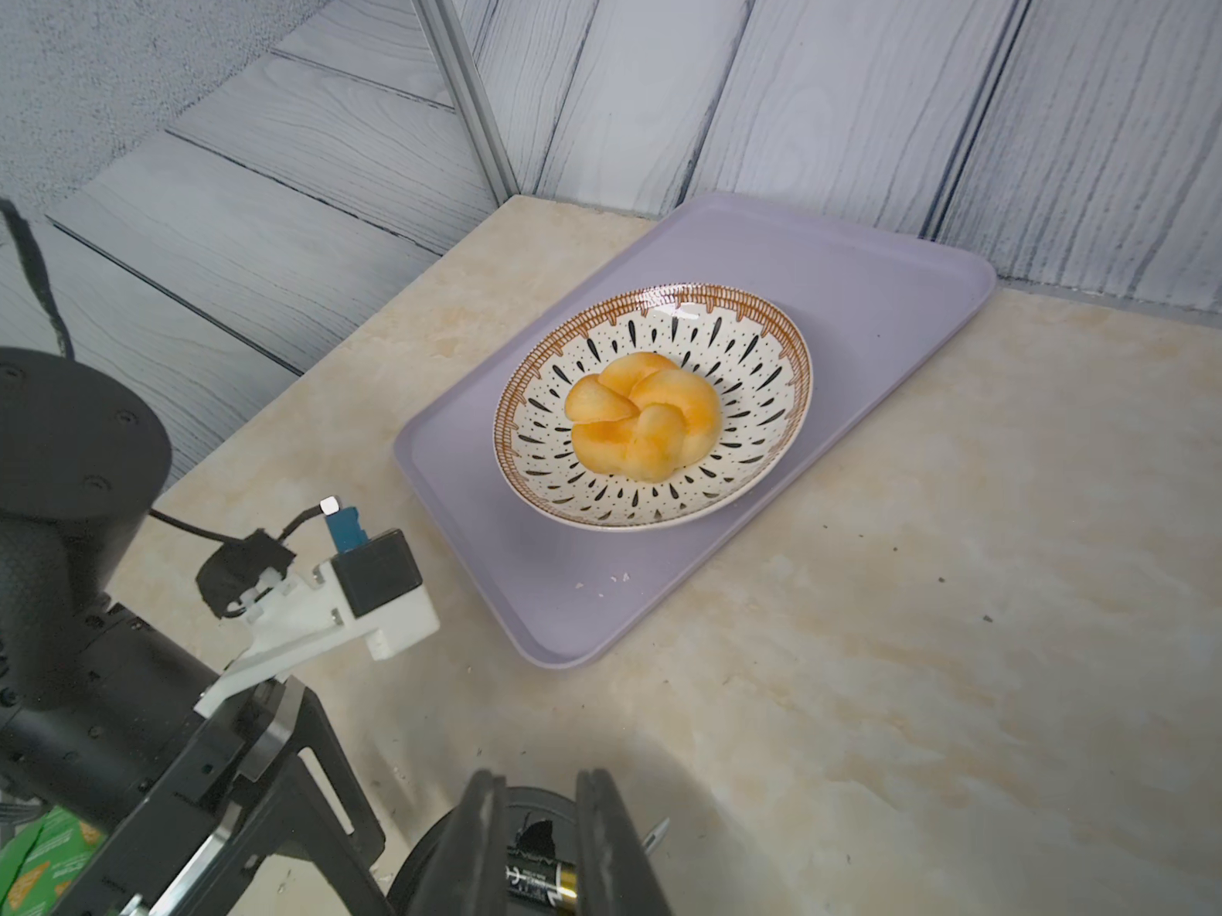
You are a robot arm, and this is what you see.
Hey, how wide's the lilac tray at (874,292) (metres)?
~0.364 metres.
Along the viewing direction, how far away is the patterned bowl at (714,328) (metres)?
~0.359 metres.
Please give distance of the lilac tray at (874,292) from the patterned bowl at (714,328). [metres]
~0.108 metres.
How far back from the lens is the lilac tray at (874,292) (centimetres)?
~35.1 centimetres.
